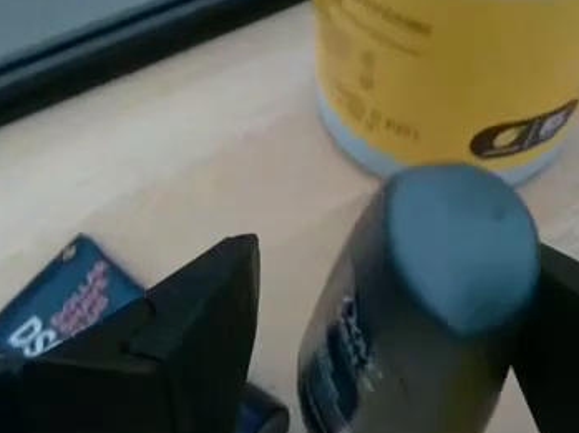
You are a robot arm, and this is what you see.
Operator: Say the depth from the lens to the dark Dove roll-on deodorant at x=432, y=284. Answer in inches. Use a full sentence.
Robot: The dark Dove roll-on deodorant at x=432, y=284 is at a depth of 3.0 inches.
